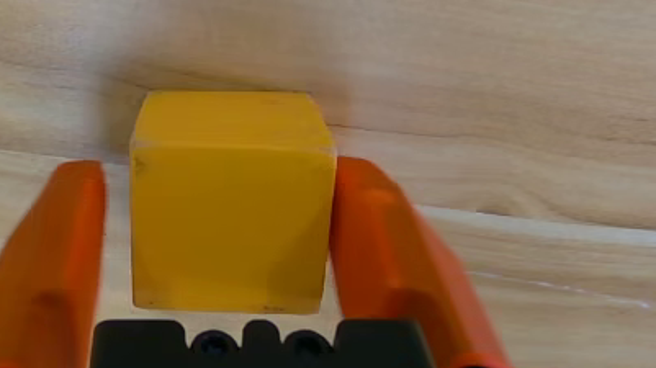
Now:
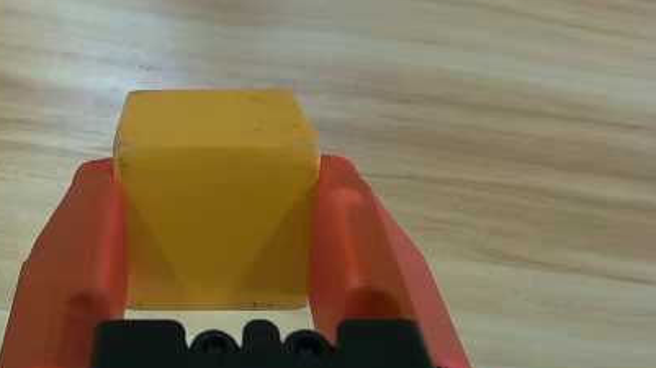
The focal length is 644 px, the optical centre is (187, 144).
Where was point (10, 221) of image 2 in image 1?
out of view
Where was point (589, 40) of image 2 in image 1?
out of view
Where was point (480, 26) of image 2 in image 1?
out of view
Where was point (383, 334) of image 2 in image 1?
on the gripper
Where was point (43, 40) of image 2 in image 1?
out of view
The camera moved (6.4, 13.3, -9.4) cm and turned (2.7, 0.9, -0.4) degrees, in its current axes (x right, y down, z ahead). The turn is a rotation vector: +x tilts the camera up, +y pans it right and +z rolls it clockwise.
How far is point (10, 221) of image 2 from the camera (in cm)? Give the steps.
Same point in image 1: out of view, so can't triangulate
Estimated depth ≈ 31.4 cm
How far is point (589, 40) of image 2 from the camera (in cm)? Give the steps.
Same point in image 1: out of view, so can't triangulate
Estimated depth ≈ 28.0 cm
